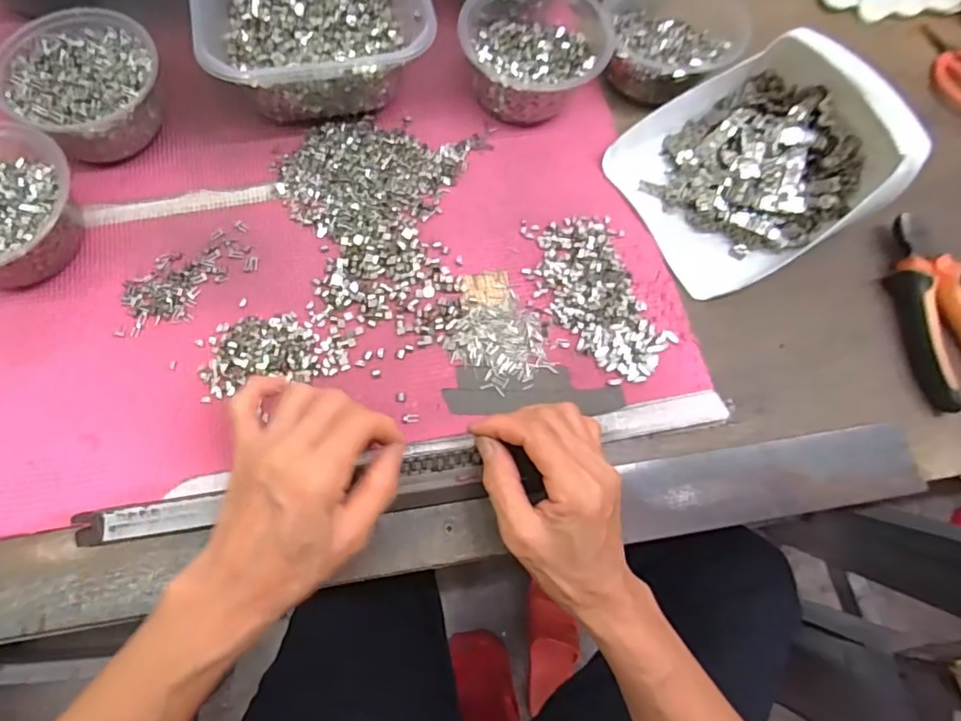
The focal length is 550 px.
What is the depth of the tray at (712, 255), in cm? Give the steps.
Edge pixels: (648, 230), (891, 85)
Physical span ≈ 21.2 cm
Span in the image = √((891 − 648)² + (230 − 85)²) = 283 px
Depth = focal length × physical span ÷ span in the image = 550 × 21.2 ÷ 283 = 41.2 cm
